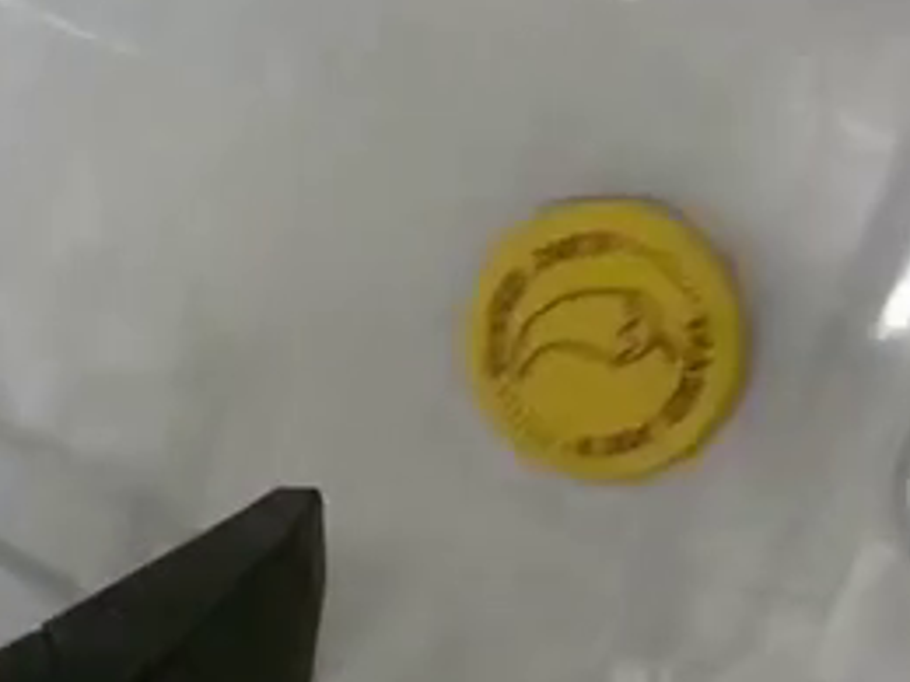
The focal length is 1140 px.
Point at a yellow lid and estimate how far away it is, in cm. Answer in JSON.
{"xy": [603, 327], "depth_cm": 18.6}
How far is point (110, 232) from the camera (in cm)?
30.9
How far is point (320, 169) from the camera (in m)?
0.30
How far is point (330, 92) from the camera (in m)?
0.30
